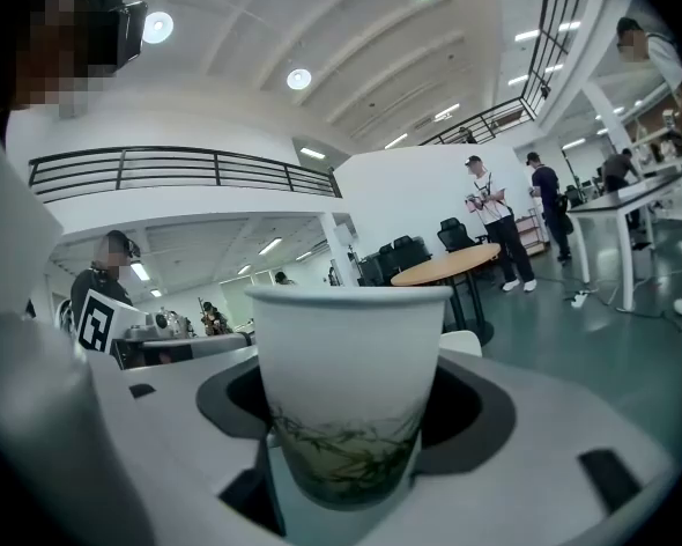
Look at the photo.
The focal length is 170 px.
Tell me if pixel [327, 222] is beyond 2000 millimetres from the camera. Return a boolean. true
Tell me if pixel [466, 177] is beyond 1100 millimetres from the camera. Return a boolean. true
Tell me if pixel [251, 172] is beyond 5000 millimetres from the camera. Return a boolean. false
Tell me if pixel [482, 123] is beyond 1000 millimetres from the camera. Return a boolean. true
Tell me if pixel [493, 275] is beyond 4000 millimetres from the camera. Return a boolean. false
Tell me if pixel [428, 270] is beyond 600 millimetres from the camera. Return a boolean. true
